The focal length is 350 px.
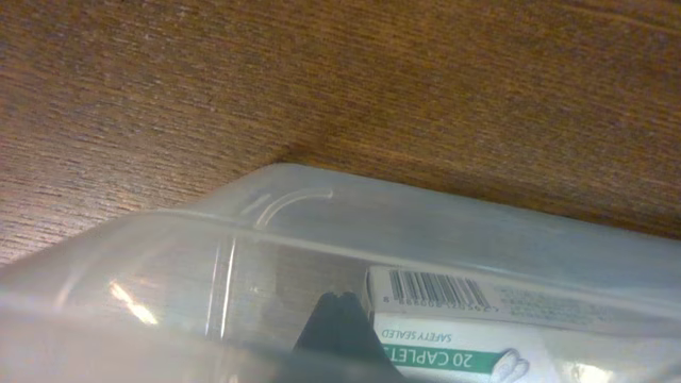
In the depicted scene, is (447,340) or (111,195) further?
(111,195)

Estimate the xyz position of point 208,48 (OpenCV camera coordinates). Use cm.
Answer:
(-4.2, -4.5, 10.7)

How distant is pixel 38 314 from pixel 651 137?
0.724ft

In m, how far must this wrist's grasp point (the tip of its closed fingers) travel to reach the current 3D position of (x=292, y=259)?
0.03

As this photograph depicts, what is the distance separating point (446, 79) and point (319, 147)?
1.74 inches

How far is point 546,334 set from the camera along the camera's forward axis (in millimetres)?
92

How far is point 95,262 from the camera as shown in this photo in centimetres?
12.5

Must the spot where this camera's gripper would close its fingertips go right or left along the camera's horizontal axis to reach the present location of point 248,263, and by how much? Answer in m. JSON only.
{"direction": "left", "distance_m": 0.032}

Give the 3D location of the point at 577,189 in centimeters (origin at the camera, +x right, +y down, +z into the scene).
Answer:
(7.6, -0.1, 11.0)

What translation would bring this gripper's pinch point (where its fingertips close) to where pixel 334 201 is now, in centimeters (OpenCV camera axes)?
(-0.1, -3.1, 2.1)

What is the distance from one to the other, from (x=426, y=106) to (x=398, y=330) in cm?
6.6

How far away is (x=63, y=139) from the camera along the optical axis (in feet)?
0.38

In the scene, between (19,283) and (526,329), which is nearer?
(526,329)

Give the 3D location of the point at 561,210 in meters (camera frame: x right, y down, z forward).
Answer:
(0.072, 0.006, 0.112)

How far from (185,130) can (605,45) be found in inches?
5.21

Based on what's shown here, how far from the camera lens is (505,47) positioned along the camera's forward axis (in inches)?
4.04

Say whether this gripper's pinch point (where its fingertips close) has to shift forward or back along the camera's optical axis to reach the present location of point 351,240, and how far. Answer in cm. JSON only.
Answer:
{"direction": "forward", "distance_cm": 2.4}

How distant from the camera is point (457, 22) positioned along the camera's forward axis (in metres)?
0.10

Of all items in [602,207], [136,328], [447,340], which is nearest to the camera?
[447,340]

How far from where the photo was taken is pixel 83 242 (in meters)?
0.12

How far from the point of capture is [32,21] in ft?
0.35

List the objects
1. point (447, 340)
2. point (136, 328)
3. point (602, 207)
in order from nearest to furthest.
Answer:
1. point (447, 340)
2. point (602, 207)
3. point (136, 328)

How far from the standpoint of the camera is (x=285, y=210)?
0.385 ft

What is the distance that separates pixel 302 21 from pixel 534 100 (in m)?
0.07

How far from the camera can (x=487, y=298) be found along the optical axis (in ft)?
0.32

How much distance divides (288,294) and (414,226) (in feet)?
0.17

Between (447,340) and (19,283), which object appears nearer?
(447,340)
